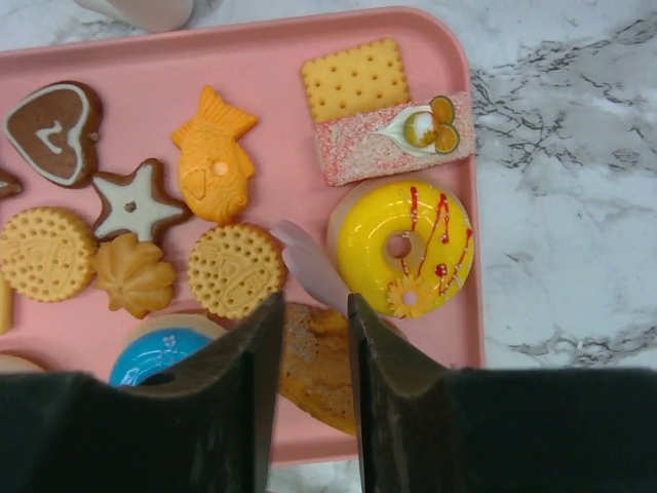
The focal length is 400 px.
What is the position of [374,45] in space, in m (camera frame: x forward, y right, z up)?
(0.185, 0.020, 0.094)

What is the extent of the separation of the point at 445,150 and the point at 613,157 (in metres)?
0.11

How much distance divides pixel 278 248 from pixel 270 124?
0.06 metres

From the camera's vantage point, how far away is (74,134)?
19.0cm

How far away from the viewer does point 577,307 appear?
215mm

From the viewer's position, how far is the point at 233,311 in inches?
7.95

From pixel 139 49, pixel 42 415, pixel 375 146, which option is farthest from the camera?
pixel 139 49

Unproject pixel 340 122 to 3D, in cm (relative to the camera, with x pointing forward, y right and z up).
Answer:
(16.7, 0.4, 5.3)

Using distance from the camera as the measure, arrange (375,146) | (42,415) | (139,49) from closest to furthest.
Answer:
(42,415) < (375,146) < (139,49)

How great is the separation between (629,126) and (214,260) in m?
0.22

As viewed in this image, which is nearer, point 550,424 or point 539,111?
point 550,424

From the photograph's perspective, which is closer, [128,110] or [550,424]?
[550,424]

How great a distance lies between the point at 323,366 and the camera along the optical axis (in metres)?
0.20

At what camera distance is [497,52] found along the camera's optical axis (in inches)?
7.72

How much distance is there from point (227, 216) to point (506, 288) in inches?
5.87

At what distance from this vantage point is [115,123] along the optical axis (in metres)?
0.20

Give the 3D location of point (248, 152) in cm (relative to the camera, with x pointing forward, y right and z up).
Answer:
(20.0, -4.1, 4.8)

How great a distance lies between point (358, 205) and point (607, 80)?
14.2 centimetres

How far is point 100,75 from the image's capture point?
0.19 m

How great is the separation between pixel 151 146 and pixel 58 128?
43mm

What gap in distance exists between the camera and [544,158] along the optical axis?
0.668 feet

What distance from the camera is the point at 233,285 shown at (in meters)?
0.20

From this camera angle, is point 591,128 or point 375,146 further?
point 591,128
